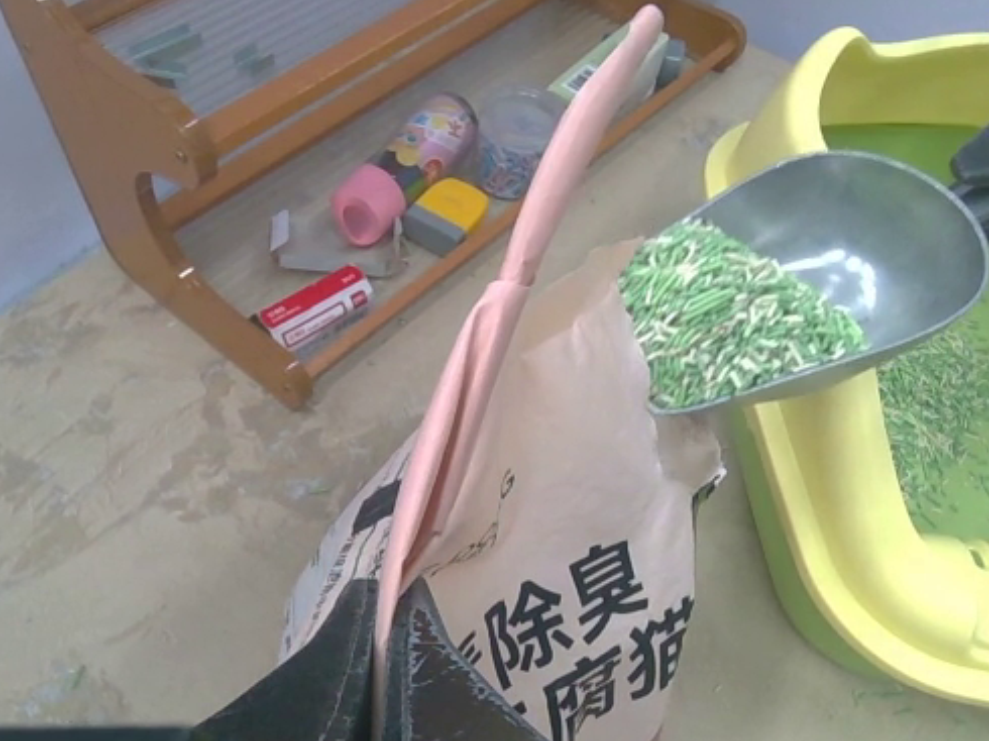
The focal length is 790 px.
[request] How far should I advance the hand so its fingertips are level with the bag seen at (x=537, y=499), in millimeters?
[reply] 36 millimeters.
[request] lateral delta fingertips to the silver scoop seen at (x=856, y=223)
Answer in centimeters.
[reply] Right: 16.1 centimeters.
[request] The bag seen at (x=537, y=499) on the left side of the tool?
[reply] No.
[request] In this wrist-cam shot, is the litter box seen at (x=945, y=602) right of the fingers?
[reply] Yes.
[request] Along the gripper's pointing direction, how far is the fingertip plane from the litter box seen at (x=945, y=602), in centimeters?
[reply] 8.0 centimeters.
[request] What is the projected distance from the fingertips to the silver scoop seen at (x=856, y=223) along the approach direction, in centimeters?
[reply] 17.0 centimeters.
